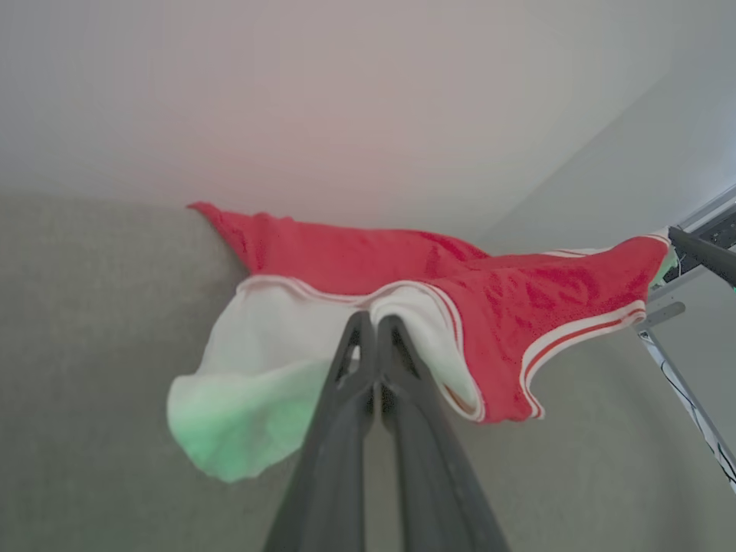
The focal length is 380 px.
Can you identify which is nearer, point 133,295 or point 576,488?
point 133,295

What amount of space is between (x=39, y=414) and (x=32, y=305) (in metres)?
0.060

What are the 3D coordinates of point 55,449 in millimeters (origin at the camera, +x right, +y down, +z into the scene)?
(-139, 77, 167)

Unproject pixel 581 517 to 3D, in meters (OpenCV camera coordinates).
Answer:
(0.177, 0.202, 0.310)

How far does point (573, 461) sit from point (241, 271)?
0.338 meters

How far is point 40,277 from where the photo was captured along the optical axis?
207mm

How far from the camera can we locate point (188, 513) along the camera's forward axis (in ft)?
0.584

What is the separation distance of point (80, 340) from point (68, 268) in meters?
0.049

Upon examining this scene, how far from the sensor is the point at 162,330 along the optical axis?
22.5cm

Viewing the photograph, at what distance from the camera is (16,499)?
15.0 centimetres

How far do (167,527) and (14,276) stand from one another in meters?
0.154

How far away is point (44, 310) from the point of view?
19.8 centimetres

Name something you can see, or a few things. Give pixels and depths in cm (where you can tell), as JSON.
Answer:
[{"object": "garment", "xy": [363, 256]}, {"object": "grey worktop", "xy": [40, 344], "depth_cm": 18.8}]

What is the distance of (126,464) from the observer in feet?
0.581

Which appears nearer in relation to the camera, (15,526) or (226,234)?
(15,526)

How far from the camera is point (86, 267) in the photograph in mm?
225

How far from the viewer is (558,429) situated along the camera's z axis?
359 mm
